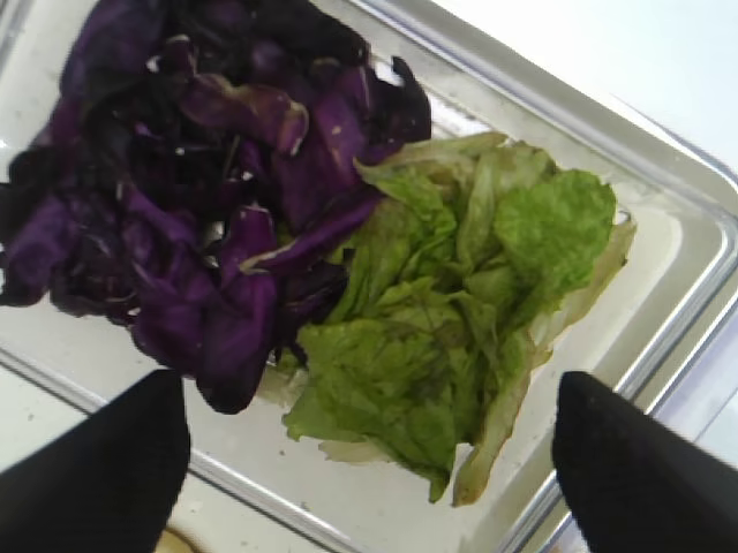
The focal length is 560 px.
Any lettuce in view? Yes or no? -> Yes.
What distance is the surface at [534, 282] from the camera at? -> About 6.3 in.
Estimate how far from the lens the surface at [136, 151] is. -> About 6.5 in.
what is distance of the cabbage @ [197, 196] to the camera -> About 6.6 in.
